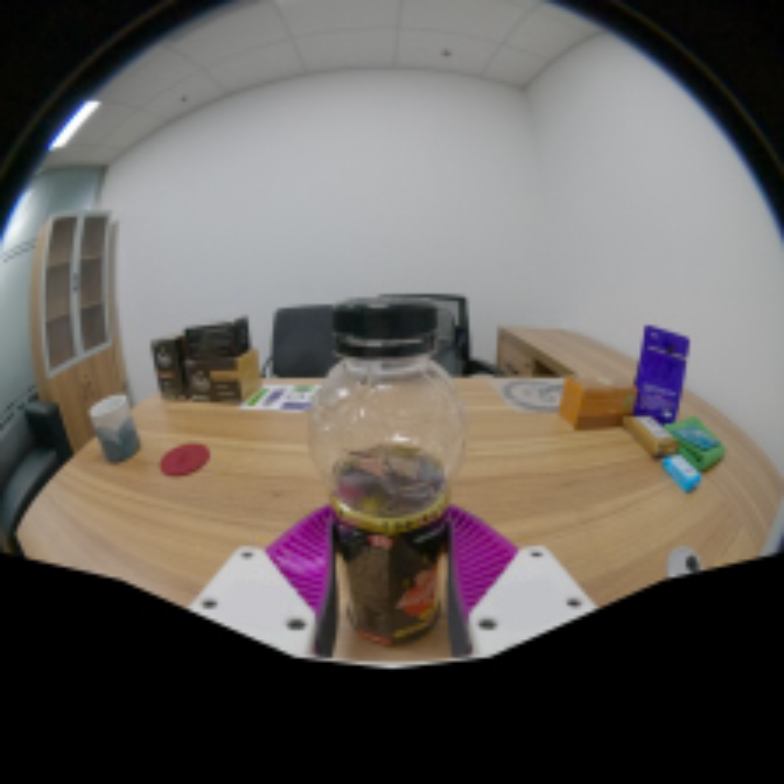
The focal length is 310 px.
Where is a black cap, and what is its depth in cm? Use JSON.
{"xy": [379, 327], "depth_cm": 9.3}
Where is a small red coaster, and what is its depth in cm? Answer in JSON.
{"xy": [187, 460], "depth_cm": 37.8}
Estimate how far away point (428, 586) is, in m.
0.131
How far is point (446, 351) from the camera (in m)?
1.292
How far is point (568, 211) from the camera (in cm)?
126.3
